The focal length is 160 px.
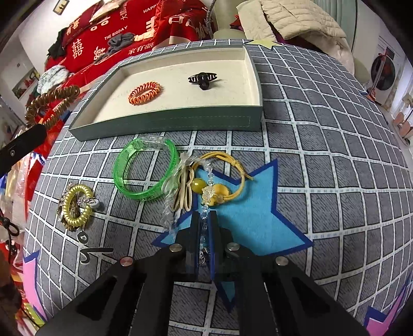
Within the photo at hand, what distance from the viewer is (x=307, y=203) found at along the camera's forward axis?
11.9cm

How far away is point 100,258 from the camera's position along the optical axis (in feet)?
0.407

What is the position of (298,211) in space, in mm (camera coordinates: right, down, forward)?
(83, 30, 117)

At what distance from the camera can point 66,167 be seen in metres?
0.196

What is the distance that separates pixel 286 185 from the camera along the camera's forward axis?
0.425ft

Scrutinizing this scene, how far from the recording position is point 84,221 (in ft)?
0.459

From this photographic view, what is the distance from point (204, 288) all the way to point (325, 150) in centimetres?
18.2

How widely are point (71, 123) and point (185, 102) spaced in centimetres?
20.1

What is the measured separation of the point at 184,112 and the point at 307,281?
0.534 ft

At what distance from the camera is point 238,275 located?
0.060 meters

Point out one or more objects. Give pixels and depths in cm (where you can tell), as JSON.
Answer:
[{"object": "yellow cord bracelet", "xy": [222, 175]}, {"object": "clear crystal bead strand", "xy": [205, 203]}, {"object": "green bangle", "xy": [146, 171]}, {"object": "blue star", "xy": [257, 214], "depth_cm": 12.3}, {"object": "grey grid cloth", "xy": [323, 144], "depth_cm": 14.0}, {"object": "yellow spiral tie", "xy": [77, 203]}]

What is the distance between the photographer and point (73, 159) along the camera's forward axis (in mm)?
201

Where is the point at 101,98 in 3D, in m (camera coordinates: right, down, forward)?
(-0.206, -0.159, 0.247)

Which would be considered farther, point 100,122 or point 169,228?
point 100,122

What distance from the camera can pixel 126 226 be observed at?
0.448 feet

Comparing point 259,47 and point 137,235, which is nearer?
point 137,235

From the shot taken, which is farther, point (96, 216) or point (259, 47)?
point (259, 47)

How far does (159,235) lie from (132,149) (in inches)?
4.19
